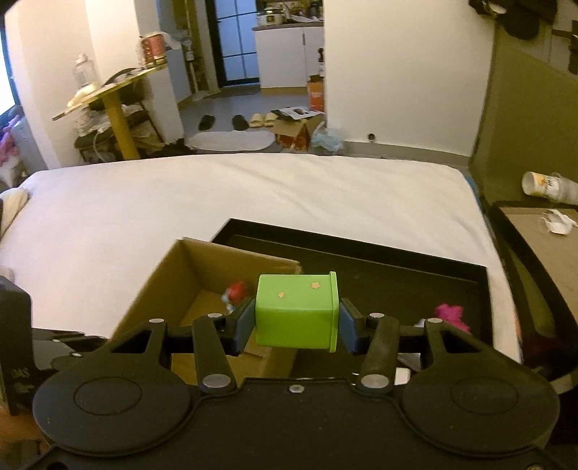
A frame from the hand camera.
Q1. i need the depth for the cardboard box at [162, 282]
In cm, please. It may not be in the frame, in which case answer "not visible".
A1. About 28.2 centimeters.

Q2. What margin of depth does the spot at [384, 68] have over the tray at [397, 260] in cm? It may not be in the frame, in which case answer "not visible".
A2. About 78.0 centimeters.

Q3. Point to the green box. It may not be in the frame, in which case answer "not visible".
A3. [296, 311]

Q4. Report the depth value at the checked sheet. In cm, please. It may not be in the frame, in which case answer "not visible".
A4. not visible

